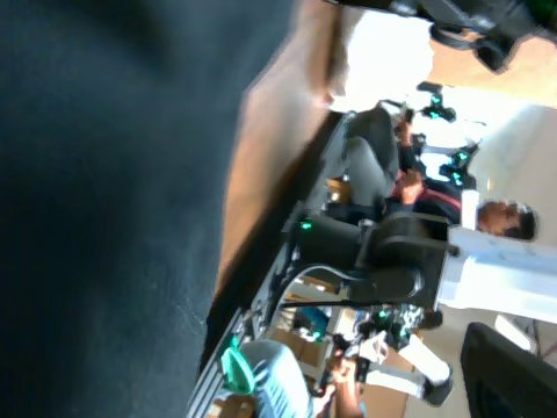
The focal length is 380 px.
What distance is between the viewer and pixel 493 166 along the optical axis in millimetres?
2754

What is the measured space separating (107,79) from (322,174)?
1.021 ft

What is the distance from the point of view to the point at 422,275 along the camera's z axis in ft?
1.059

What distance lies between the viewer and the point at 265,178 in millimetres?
325

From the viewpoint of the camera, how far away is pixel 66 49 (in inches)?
4.77

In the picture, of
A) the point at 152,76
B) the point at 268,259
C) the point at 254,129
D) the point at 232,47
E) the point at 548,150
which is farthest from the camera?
the point at 548,150

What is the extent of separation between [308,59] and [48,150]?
26.2 cm

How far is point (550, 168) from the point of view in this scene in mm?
2576

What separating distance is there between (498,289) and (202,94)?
282 millimetres

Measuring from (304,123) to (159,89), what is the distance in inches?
9.43

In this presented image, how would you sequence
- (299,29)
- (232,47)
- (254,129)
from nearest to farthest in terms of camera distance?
(232,47), (254,129), (299,29)

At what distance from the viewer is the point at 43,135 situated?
0.122 metres

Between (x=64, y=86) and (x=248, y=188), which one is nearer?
(x=64, y=86)

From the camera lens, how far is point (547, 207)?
268.4cm

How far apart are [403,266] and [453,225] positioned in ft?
0.213

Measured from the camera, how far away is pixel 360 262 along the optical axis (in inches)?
13.60

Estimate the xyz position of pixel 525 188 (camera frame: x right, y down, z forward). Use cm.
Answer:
(188.6, -15.6, 273.0)

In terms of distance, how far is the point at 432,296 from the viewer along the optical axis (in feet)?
1.069

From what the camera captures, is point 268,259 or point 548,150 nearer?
point 268,259

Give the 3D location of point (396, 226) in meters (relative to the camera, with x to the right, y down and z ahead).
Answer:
(0.108, 0.016, 0.338)

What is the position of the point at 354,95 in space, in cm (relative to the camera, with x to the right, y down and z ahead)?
(8.8, -13.0, 42.8)

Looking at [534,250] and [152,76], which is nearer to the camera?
[152,76]

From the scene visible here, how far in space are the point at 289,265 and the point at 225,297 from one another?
8.5 cm
